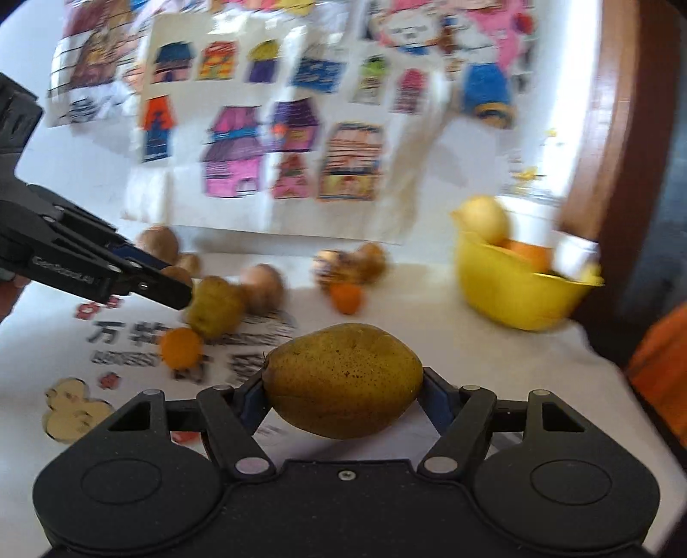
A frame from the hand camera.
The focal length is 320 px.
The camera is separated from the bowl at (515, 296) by 31.7 cm.
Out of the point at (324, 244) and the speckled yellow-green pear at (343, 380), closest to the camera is the speckled yellow-green pear at (343, 380).
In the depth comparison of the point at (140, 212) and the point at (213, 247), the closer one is the point at (140, 212).
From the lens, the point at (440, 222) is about 44.3 cm away.
